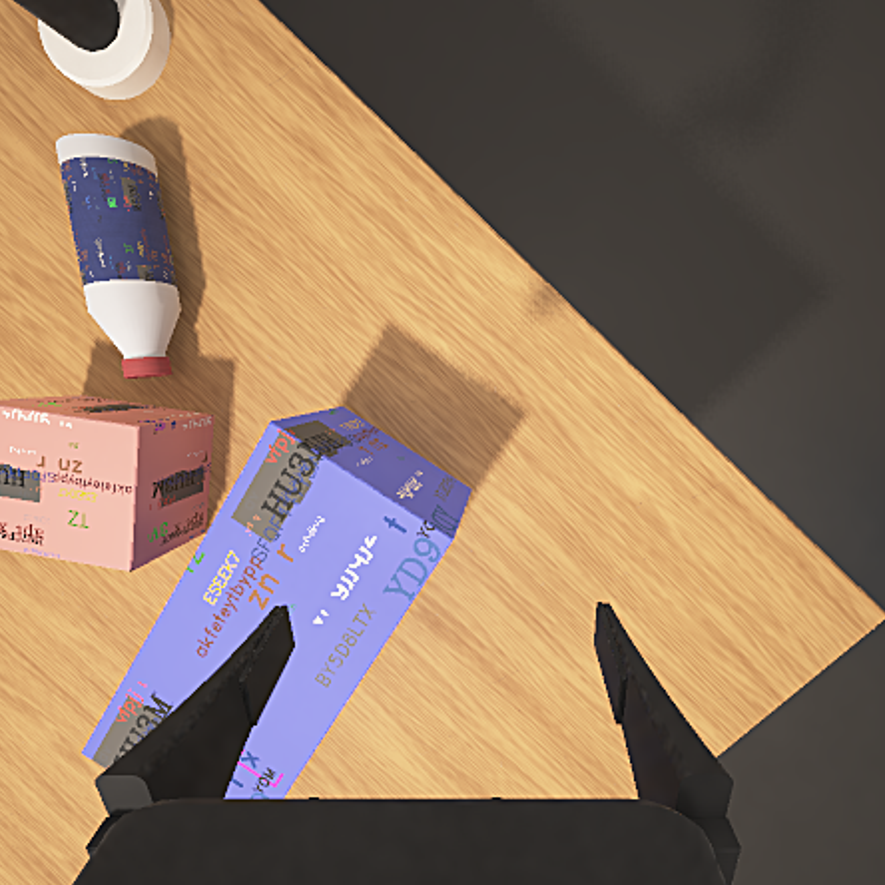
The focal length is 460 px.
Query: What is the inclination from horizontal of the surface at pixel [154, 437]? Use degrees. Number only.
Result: 90
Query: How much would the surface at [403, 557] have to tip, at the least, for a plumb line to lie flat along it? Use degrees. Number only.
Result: 90
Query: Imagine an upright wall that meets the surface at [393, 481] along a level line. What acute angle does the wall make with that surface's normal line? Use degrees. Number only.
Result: 90
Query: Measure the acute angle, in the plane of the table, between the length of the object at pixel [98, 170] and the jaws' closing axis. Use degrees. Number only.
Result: 84
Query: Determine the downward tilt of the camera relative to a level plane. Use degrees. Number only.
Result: 77
